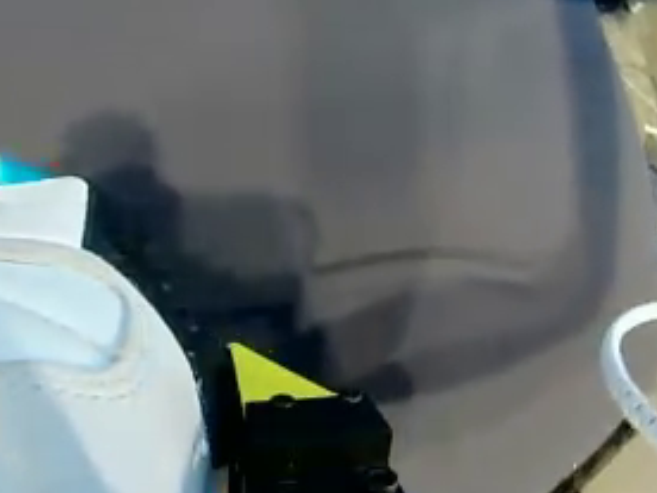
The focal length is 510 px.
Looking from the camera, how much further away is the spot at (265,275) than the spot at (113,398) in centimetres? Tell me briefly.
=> The spot at (265,275) sits 32.4 centimetres further back.
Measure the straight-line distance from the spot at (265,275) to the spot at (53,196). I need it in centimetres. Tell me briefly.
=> Best guess: 29.0 centimetres.
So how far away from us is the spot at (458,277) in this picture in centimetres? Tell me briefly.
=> About 46.7 centimetres from the camera.
